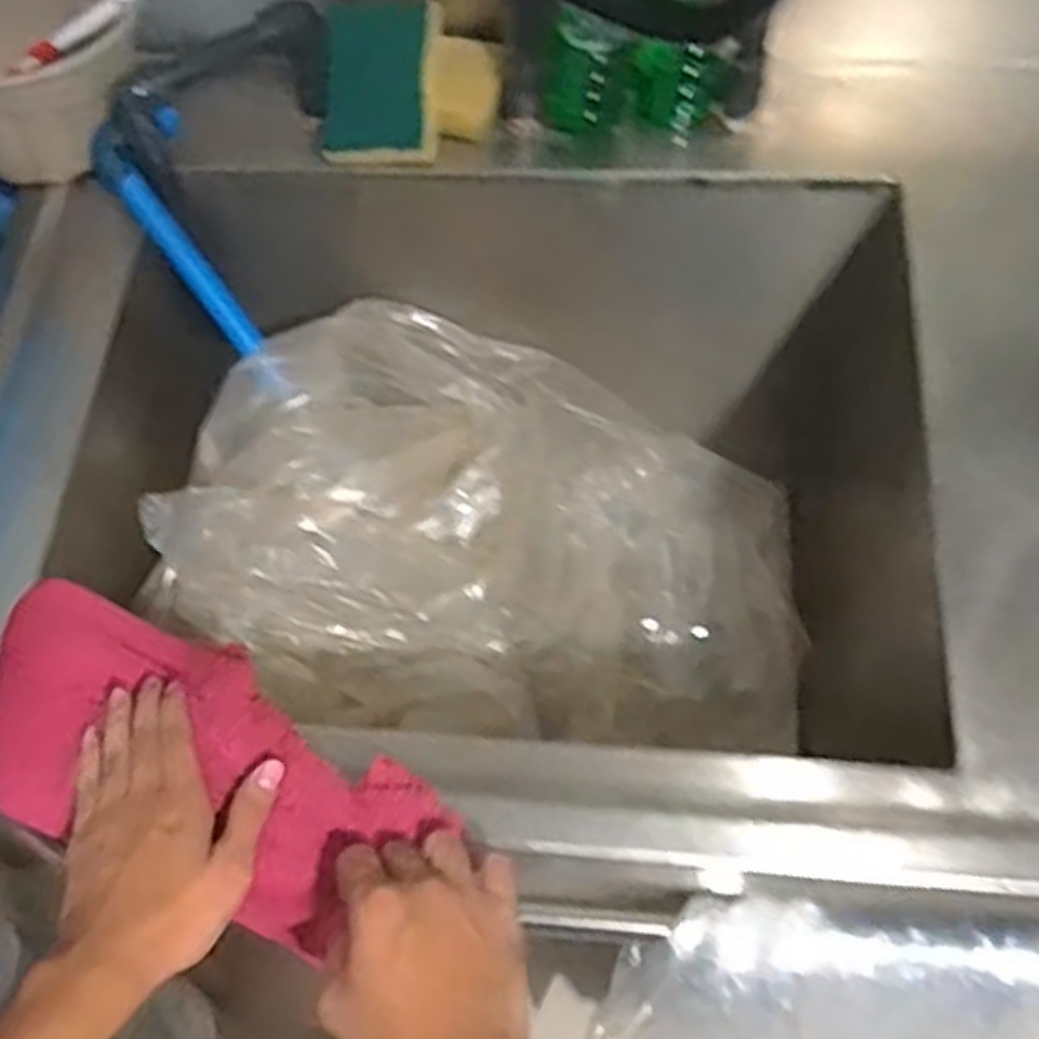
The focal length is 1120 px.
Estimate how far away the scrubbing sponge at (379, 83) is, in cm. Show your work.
Endpoints: (379, 0), (379, 166)
Real size ≈ 11.5 cm
Apparent size = 166 − 0 = 166 px
Depth = focal length × real size ÷ apparent size = 1120 × 11.5 ÷ 166 = 77.6 cm
